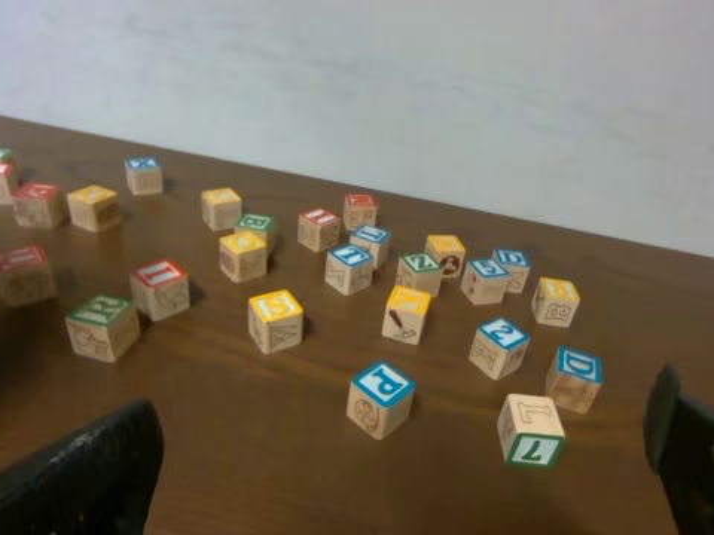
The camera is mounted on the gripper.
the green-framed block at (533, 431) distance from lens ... 28cm.
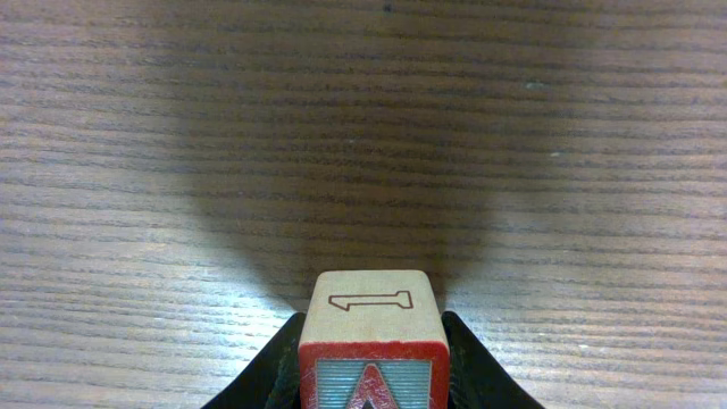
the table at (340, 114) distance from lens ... 9cm.
